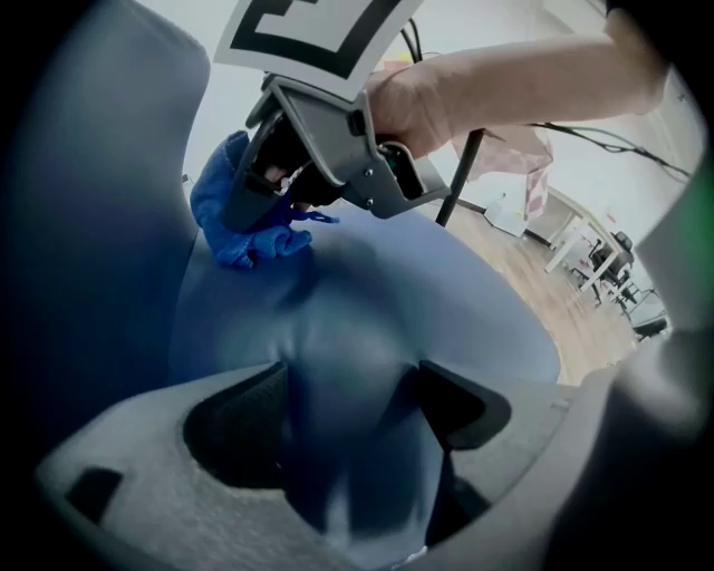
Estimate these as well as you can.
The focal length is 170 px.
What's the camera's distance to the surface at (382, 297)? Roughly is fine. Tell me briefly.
Approximately 0.15 metres.
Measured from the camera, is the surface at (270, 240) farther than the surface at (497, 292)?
no
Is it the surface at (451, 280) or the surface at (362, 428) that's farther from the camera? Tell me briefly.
The surface at (451, 280) lies farther out.
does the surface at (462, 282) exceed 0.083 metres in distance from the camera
yes
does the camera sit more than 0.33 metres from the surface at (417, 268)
no
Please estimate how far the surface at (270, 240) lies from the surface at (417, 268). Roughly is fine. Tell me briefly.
I'd say 0.15 metres.
